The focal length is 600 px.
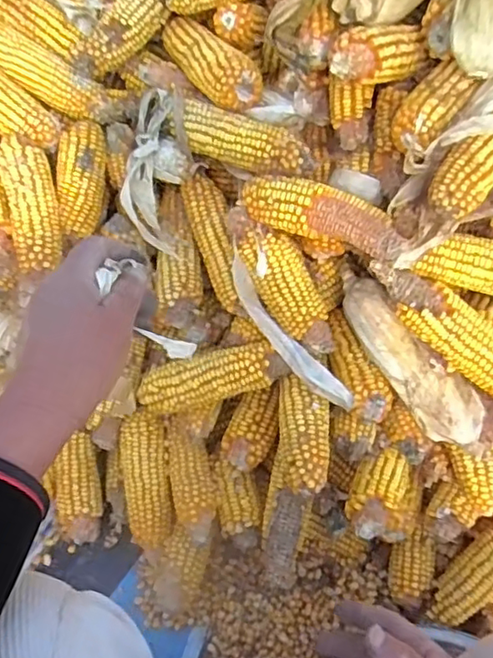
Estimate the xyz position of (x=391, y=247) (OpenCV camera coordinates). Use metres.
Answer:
(0.124, -0.070, 0.509)

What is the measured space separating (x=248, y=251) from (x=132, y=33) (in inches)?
10.84

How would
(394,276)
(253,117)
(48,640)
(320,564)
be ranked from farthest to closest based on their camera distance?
(320,564) > (253,117) > (394,276) > (48,640)

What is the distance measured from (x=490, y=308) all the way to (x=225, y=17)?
40.1cm

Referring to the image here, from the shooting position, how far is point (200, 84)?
24.10 inches

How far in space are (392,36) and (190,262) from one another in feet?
0.980

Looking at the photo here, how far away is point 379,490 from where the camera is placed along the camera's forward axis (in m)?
0.599

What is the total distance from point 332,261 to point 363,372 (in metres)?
0.134

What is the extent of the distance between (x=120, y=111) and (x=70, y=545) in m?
0.506

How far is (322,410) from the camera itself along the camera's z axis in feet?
1.973

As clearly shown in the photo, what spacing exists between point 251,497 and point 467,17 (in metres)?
0.507

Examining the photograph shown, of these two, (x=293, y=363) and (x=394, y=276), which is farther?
(x=293, y=363)

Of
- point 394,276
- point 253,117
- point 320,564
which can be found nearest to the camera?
point 394,276

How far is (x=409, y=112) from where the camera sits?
513 millimetres

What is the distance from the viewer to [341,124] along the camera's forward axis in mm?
586

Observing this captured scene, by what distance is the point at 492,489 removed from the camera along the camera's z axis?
57.2cm

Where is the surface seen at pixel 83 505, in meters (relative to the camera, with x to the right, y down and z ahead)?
(-0.185, 0.200, 0.681)

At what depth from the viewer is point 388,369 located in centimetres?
57.9

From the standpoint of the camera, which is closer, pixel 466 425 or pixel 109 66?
pixel 466 425

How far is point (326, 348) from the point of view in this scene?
0.600m

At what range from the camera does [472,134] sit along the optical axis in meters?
0.476

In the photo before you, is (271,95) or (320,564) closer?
(271,95)

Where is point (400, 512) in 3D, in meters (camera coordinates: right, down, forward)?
(0.161, 0.192, 0.633)
